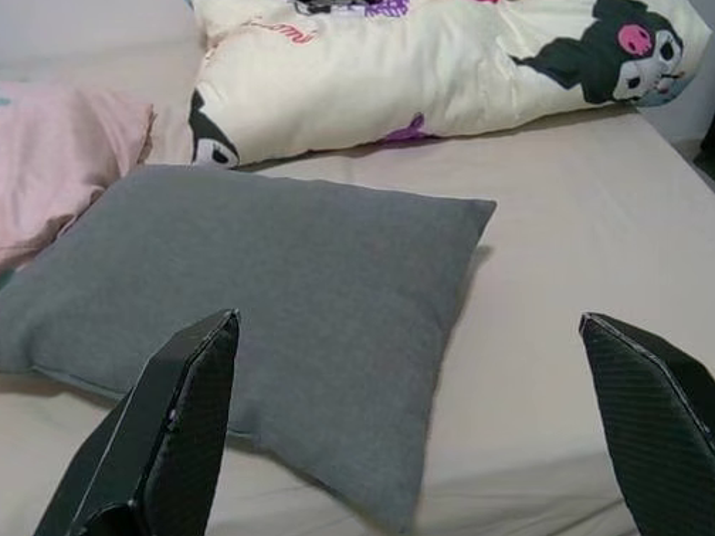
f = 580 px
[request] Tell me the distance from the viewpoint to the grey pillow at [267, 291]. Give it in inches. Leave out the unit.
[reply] 17.3
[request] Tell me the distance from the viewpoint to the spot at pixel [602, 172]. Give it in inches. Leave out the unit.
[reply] 27.4
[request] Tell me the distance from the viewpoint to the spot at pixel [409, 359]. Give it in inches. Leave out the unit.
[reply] 16.6
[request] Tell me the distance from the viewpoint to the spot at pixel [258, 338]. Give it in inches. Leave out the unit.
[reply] 16.6
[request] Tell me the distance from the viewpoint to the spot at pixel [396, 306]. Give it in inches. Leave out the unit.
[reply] 17.1
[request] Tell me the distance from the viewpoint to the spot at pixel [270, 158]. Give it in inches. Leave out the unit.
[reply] 28.5
